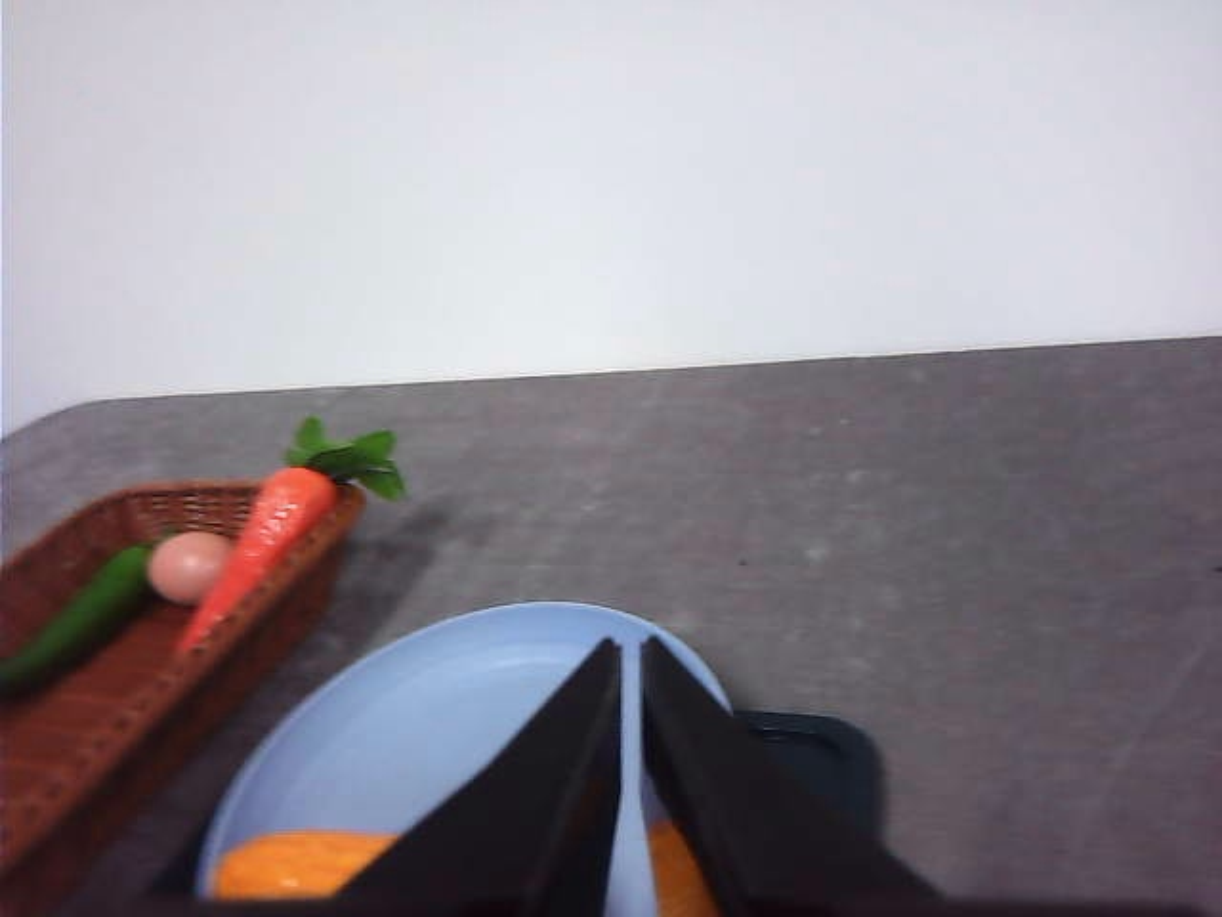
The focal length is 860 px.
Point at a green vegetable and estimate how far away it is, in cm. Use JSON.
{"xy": [100, 610], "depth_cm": 47.9}
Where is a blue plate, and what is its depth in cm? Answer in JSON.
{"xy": [413, 717], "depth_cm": 39.4}
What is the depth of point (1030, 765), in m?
0.326
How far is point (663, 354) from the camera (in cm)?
74.9
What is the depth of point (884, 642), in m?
0.399
